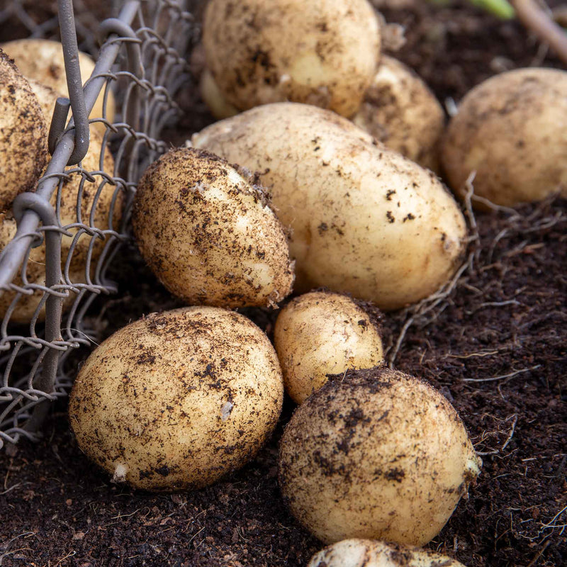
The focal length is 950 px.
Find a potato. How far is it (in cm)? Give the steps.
Location: (347, 203)
Endpoints: (232, 118), (447, 279)
Size in the image = sqrt((447 - 232)**2 + (279 - 118)**2) = 269 px
Actual size ~ 9.3 cm
Distance from the camera = focal length * actual size / size in the image = 950 * 9.3 / 269 = 32.8 cm
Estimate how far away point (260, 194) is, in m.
0.306
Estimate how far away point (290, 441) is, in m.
0.279
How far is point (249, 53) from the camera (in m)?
0.363
